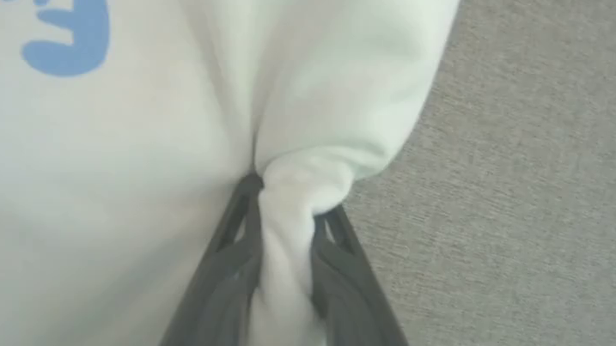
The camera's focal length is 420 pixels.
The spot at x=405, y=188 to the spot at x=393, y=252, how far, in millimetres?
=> 25
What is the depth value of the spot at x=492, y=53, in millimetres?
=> 167
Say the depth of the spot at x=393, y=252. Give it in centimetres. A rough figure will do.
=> 16
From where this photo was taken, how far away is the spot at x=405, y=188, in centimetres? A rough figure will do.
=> 16
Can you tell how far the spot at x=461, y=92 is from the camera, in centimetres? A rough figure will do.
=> 17
